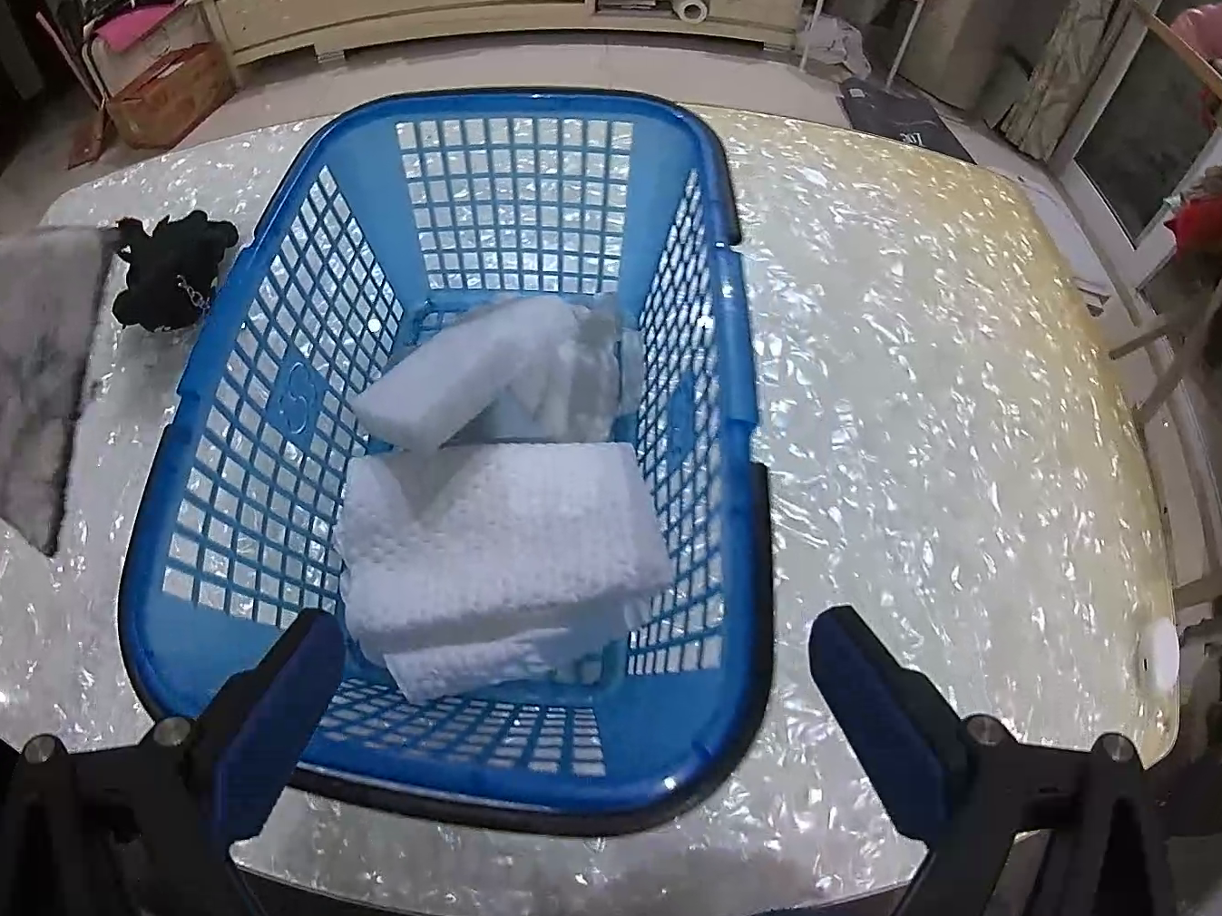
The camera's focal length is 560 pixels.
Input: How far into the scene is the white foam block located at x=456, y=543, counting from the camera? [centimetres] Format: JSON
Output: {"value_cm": 20.6}
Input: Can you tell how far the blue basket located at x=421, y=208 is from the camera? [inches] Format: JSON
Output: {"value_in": 10.4}
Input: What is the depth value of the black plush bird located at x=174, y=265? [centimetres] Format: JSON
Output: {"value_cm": 28.4}
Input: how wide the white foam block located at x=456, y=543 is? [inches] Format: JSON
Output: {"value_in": 3.0}
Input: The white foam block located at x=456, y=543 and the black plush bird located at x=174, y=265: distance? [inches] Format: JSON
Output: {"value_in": 11.2}
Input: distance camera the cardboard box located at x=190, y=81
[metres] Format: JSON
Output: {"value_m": 1.055}
